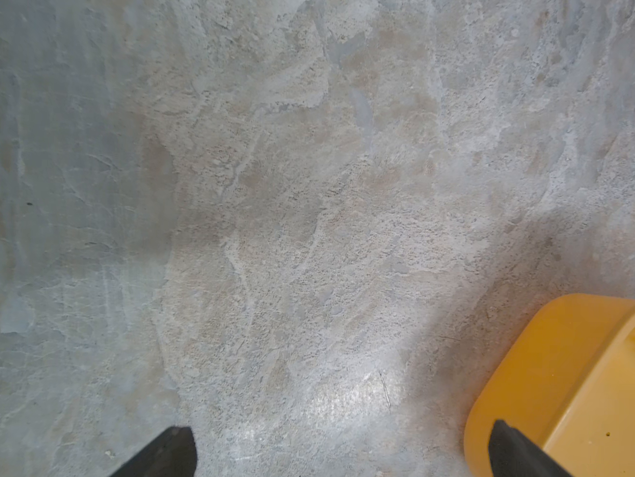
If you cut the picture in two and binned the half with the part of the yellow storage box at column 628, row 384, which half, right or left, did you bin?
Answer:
Right
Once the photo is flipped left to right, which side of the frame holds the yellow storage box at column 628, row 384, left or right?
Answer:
Left
